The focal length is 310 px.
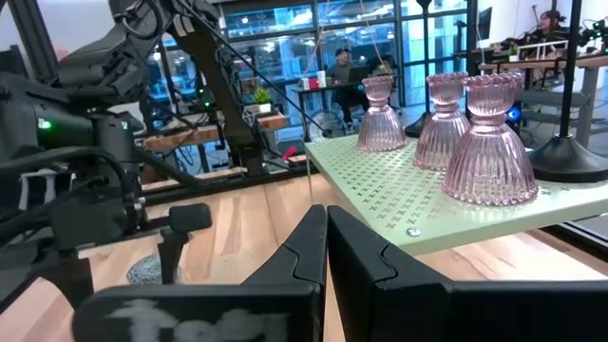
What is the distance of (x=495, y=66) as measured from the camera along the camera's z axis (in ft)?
11.087

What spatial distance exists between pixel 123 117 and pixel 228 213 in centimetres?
31.5

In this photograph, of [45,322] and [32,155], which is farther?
[45,322]

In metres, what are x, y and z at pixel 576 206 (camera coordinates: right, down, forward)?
(0.194, 0.026, 0.215)

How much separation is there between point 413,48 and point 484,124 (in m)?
5.122

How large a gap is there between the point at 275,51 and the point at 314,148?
4.316 metres

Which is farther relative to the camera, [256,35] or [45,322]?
[256,35]

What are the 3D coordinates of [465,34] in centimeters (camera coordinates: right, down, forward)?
(200.9, -165.7, 373.7)

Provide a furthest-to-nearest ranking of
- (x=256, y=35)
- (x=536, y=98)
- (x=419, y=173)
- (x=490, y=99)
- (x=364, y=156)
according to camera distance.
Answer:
(x=256, y=35)
(x=536, y=98)
(x=364, y=156)
(x=419, y=173)
(x=490, y=99)

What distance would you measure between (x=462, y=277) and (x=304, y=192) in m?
0.362

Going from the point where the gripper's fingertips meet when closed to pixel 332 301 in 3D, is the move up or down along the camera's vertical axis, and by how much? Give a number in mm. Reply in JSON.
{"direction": "down", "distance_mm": 130}

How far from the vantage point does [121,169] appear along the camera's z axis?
0.289 metres

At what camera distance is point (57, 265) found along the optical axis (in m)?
0.283

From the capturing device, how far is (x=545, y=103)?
9.203 feet

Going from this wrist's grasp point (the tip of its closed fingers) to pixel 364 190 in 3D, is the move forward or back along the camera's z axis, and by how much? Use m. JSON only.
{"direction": "forward", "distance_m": 0.182}

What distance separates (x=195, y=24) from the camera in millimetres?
502

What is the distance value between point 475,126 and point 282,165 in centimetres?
56.2

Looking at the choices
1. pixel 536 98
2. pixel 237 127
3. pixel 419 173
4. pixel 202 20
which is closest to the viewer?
pixel 419 173

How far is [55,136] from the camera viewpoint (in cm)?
25.4

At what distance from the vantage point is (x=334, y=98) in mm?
4003

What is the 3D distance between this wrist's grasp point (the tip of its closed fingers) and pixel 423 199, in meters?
0.172

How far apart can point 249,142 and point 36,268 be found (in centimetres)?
46.8

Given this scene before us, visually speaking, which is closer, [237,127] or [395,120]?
[395,120]

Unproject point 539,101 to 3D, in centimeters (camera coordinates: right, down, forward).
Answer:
(222.9, -64.5, 286.0)

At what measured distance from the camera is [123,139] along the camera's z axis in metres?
0.317

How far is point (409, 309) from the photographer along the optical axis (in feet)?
0.155

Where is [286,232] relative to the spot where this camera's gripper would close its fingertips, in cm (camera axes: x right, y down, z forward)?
(-3.6, 8.4, 40.0)
